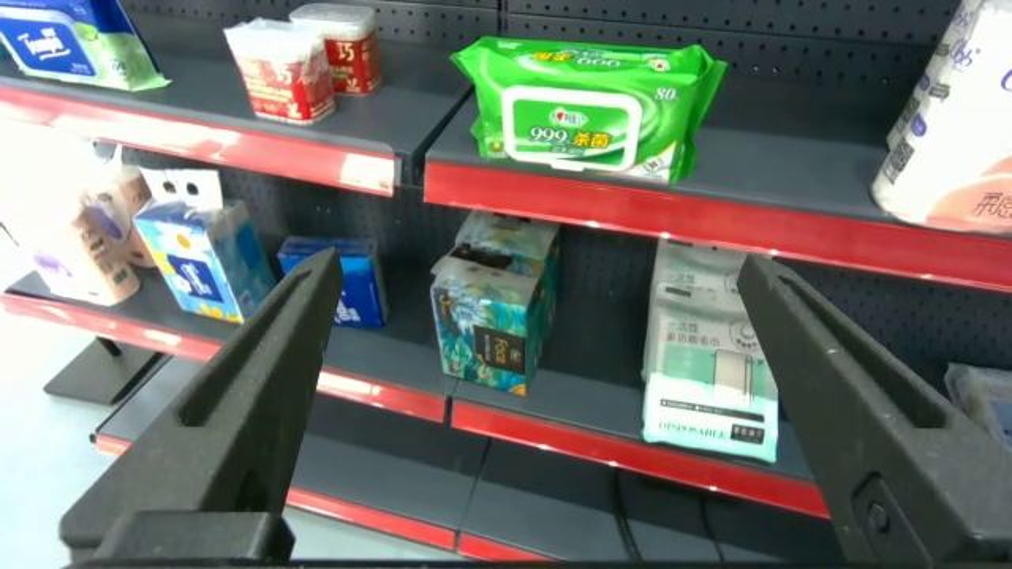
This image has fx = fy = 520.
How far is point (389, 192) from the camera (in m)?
0.504
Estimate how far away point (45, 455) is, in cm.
115.5
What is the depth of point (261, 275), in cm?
85.1
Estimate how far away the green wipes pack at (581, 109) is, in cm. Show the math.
True span ≈ 19.0 cm
Endpoints: (477, 105), (705, 115)
Span in the image = √((705 - 477)² + (115 - 105)²) = 228 px
Depth = focal length · true span / span in the image = 520 · 19.0 / 228 = 43.3 cm
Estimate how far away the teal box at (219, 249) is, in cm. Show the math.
True span ≈ 15.5 cm
Endpoints: (164, 279), (253, 232)
Span in the image = √((253 - 164)² + (279 - 232)²) = 101 px
Depth = focal length · true span / span in the image = 520 · 15.5 / 101 = 79.8 cm
